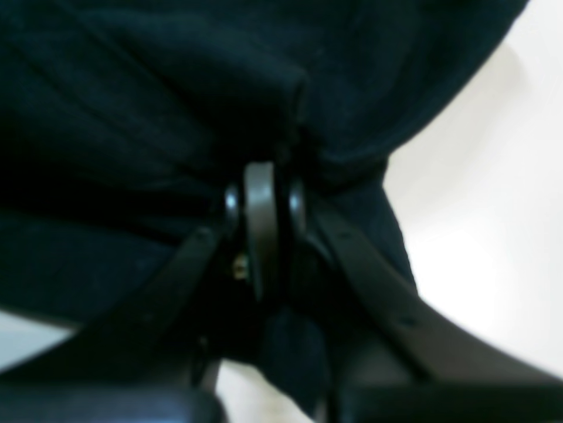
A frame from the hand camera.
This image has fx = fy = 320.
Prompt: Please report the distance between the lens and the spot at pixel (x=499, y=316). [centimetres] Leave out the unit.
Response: 12.9

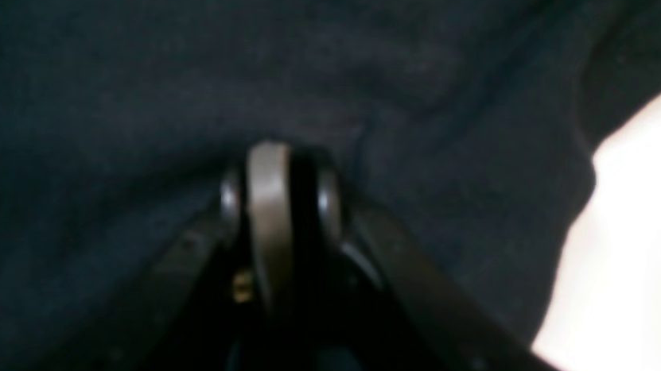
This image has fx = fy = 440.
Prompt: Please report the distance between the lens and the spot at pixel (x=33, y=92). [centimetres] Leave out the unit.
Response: 12.1

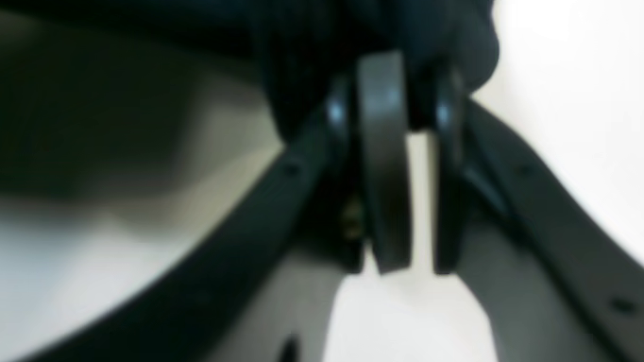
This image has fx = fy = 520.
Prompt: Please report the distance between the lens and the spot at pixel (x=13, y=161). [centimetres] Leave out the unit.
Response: 19.4

